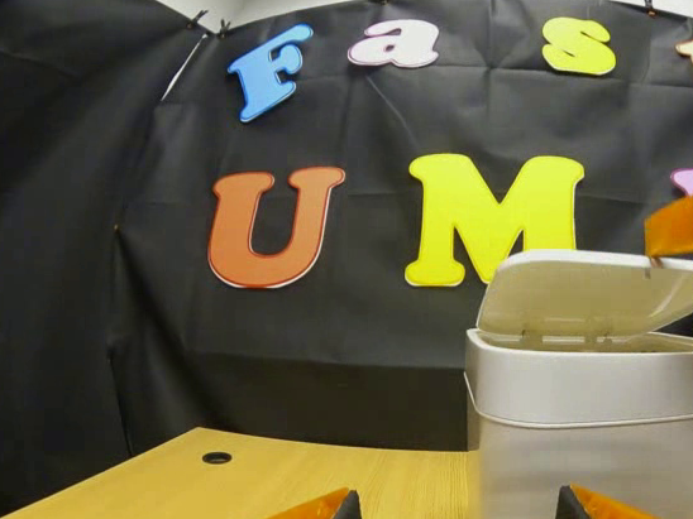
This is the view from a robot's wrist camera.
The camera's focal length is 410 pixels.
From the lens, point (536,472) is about 157 mm away.
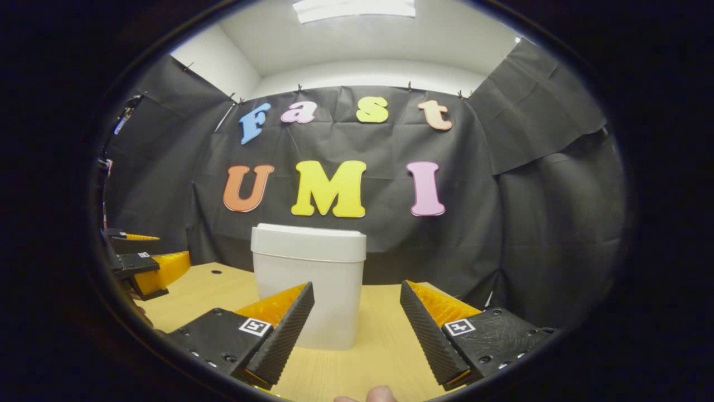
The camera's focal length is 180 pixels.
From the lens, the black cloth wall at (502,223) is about 713 mm away.
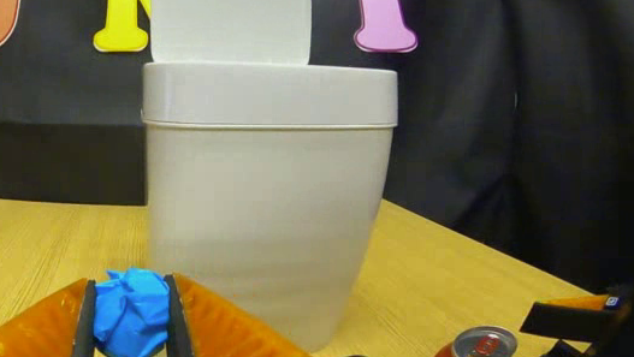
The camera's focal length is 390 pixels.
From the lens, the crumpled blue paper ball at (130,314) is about 119 mm away.
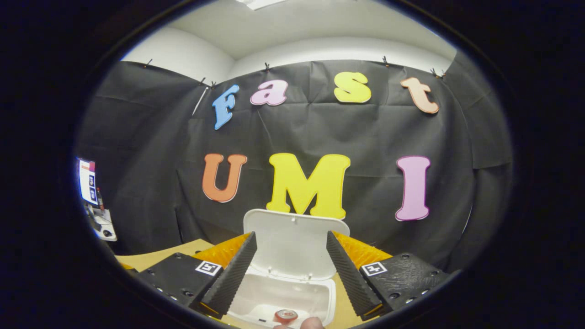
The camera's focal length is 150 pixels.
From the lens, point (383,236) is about 457 mm away.
